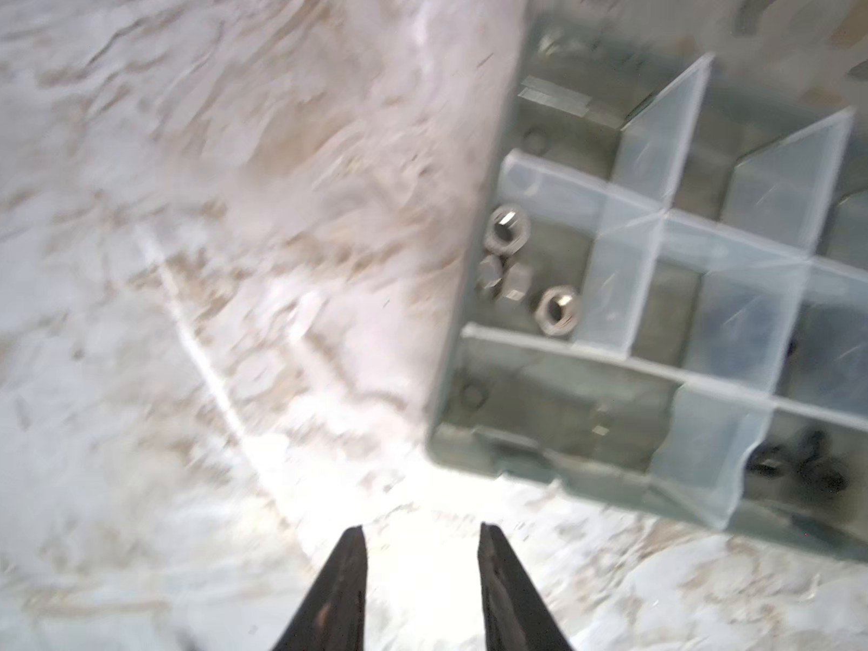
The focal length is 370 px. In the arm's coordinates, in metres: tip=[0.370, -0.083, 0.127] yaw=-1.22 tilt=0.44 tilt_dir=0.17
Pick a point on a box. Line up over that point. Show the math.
Box: pixel (543, 395)
Spot straight below the gripper: (405, 427)
Error right in the image ≈ 0.082 m
Error up in the image ≈ 0.017 m
Image right, in the arm's axes = (cos(yaw), sin(yaw)) = (cos(-1.22), sin(-1.22)) = (0.344, -0.939)
Image up, in the arm's axes = (-sin(yaw), cos(yaw)) = (0.939, 0.344)
Move = error right × image right + error up × image up = 0.082 × (0.344, -0.939) + 0.017 × (0.939, 0.344) = (0.044, -0.071) m
New position = tip + move = (0.370, -0.083) + (0.044, -0.071) = (0.414, -0.154) m
Distance to move = √(0.044² + (-0.071)²) = 0.084 m
Lined up to begin with (within 0.02 m)? 0.084 ≥ 0.02, so no
